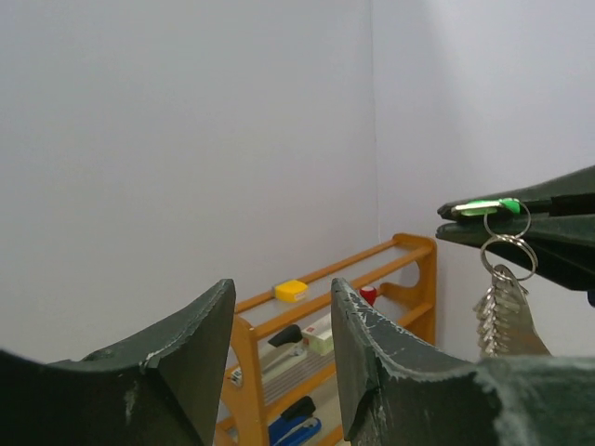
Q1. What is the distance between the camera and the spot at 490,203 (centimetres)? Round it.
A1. Looking through the camera, the spot at 490,203 is about 16 cm away.

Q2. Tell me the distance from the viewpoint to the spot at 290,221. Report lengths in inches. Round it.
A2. The z-distance from the camera to the spot at 290,221 is 30 in.

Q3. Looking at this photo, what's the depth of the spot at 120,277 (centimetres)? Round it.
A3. The distance from the camera to the spot at 120,277 is 55 cm.

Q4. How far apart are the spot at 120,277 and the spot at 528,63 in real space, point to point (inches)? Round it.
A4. The spot at 528,63 lies at a distance from the spot at 120,277 of about 31 in.

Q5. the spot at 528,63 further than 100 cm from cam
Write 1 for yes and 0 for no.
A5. 0

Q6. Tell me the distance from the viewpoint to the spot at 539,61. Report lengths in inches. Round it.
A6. The spot at 539,61 has a depth from the camera of 25 in.

